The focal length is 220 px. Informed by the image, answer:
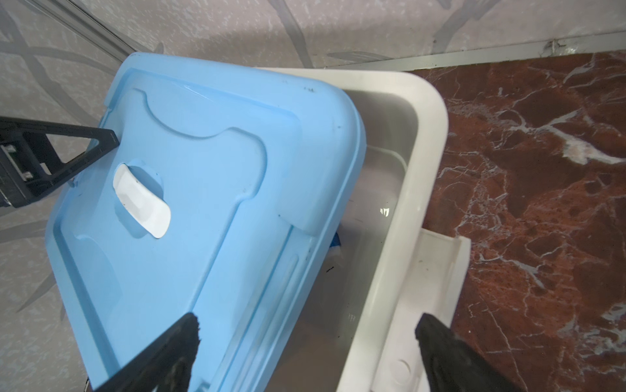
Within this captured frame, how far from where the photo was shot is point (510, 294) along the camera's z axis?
21.3cm

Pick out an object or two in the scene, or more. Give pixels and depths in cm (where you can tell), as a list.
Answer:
- blue-and-white scrap (335, 240)
- lid (203, 170): 15.9 cm

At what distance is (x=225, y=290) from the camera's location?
0.427 feet

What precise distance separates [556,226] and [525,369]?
0.413 feet

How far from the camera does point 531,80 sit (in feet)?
0.795

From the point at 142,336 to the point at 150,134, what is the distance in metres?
0.156

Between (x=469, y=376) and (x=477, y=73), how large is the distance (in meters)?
0.320

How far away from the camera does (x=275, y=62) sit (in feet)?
1.376

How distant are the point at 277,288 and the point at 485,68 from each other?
0.334 m

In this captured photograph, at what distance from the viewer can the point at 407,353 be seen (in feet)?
0.369

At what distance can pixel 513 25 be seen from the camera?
0.845ft

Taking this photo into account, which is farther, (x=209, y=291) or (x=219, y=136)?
(x=219, y=136)

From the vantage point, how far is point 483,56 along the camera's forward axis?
284 mm

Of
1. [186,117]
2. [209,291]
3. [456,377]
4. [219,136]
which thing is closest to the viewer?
[456,377]

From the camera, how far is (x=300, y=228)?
111 millimetres

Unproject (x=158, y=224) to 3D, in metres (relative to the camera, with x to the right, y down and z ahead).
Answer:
(-0.112, 0.019, 0.169)

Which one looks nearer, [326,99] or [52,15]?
[326,99]

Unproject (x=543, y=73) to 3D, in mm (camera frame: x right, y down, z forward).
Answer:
(259, -127, 240)
